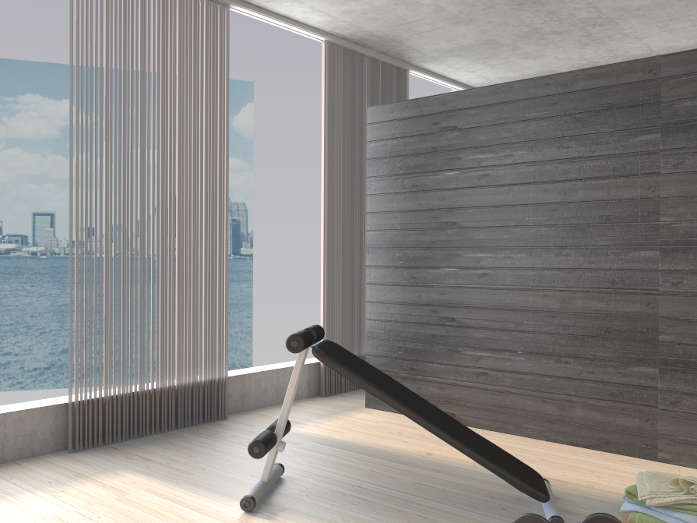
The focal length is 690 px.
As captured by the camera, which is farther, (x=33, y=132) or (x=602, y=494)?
(x=33, y=132)

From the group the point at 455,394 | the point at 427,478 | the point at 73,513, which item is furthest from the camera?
the point at 455,394

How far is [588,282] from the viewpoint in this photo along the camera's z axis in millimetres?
3892

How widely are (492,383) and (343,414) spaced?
1.07 metres

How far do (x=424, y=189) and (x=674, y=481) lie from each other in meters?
2.43

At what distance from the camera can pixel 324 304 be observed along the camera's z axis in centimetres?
528

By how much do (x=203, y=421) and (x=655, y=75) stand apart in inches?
132

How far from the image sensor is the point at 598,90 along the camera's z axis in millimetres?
3855

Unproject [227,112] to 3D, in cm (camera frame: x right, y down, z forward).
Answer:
(-79, -98, 455)

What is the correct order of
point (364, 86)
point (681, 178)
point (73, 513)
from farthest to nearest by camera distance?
point (364, 86), point (681, 178), point (73, 513)

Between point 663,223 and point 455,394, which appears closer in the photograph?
point 663,223

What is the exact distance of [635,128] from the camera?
373 centimetres

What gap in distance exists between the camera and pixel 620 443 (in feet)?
12.4

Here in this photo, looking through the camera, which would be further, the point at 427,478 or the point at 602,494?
the point at 427,478

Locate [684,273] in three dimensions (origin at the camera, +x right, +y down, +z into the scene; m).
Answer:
(1.73, 0.06, 3.57)

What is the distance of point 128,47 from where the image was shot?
13.1ft

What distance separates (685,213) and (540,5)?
1.88 metres

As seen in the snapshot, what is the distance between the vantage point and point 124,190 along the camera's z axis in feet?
13.0

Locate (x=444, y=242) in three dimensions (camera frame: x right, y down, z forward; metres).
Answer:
(0.62, -0.12, 4.51)

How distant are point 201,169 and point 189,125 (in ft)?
0.93

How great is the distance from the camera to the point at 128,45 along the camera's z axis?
3984 millimetres

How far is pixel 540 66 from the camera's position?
6.10 metres

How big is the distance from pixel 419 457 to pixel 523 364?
91 cm
